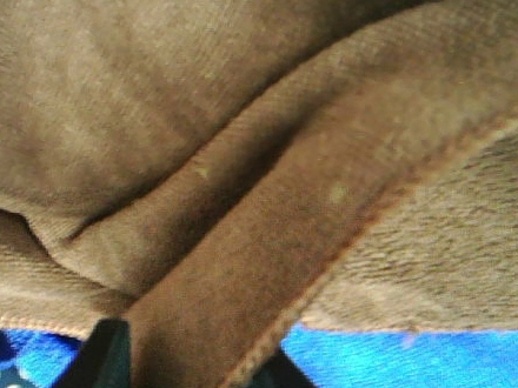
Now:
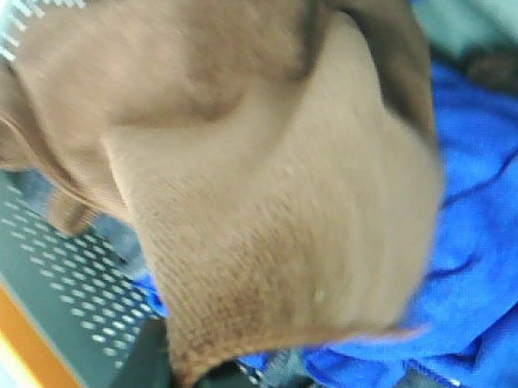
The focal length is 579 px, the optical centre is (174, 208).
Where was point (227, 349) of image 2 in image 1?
moved
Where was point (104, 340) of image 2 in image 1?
out of view
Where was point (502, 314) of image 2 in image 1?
out of view
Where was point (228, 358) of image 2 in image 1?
on the gripper
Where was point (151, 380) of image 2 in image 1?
on the gripper
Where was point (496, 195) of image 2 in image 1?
out of view
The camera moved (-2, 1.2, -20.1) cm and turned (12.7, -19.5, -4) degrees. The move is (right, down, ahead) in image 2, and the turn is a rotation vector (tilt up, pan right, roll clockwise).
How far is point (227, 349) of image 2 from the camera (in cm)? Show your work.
In image 1: it moved, so can't triangulate
Estimated depth ~ 9.7 cm
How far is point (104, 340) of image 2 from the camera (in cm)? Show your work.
In image 1: out of view, so can't triangulate
Estimated depth ~ 35.4 cm
